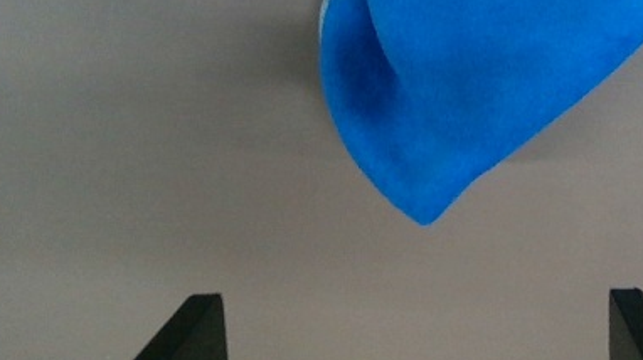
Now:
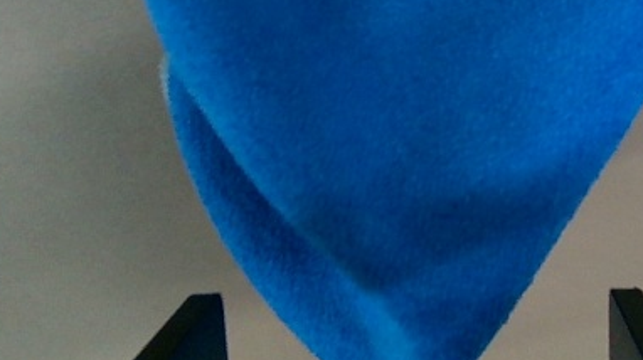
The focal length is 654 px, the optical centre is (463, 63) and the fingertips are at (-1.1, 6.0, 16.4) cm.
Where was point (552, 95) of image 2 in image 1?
[553, 63]
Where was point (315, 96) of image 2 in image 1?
[440, 23]
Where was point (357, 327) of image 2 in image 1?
[403, 158]
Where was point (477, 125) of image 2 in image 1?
[512, 64]
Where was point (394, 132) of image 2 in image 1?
[469, 56]
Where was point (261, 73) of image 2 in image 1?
[419, 2]
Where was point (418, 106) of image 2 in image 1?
[484, 49]
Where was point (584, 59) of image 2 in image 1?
[573, 53]
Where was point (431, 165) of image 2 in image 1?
[484, 75]
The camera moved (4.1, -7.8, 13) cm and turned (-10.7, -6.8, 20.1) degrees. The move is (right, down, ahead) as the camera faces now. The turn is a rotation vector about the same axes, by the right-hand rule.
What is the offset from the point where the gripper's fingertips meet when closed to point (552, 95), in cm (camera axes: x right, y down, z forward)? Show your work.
Same point in image 1: (553, 63)
Lens distortion: small
With the camera's turn undone = (553, 63) rotated by (10.7, 6.8, -20.1) degrees = (608, -106)
Parallax in y = -106 − 95 = -201 px
Pixels from centre = -106 − 63 = -169 px
Depth = (focal length × move down − pixels from centre × move ahead) / parallax = (654 × (-7.8) − (-169) × 13) / (-201) = (-5101.2 − (-2197)) / (-201) = -2904.2 / (-201) = 14.4 cm
Right of the camera = (x − centre x) × depth / focal length = (552 − 463) × 14.4 / 654 = 2.0 cm
Down from the camera = (y − centre y) × depth / focal length = (95 − 63) × 14.4 / 654 = 0.7 cm
From the fingertips = (right, down, depth) − fingertips = (2.0, 0.7, 14.4) − (-1.1, 6.0, 16.4) = (3.1, -5.3, -2.0) cm
Between the fingers? no
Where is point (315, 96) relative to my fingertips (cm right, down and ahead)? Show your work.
Same point in image 1: (440, 23)
Lens distortion: small
With the camera's turn undone = (440, 23) rotated by (10.7, 6.8, -20.1) degrees = (482, -103)
Parallax in y = -103 − 96 = -199 px
Pixels from centre = -103 − 63 = -166 px
Depth = (focal length × move down − pixels from centre × move ahead) / parallax = (654 × (-7.8) − (-166) × 13) / (-199) = (-5101.2 − (-2158)) / (-199) = -2943.2 / (-199) = 14.8 cm
Right of the camera = (x − centre x) × depth / focal length = (315 − 463) × 14.8 / 654 = -3.3 cm
Down from the camera = (y − centre y) × depth / focal length = (96 − 63) × 14.8 / 654 = 0.7 cm
From the fingertips = (right, down, depth) − fingertips = (-3.3, 0.7, 14.8) − (-1.1, 6.0, 16.4) = (-2.2, -5.3, -1.6) cm
Between the fingers? no
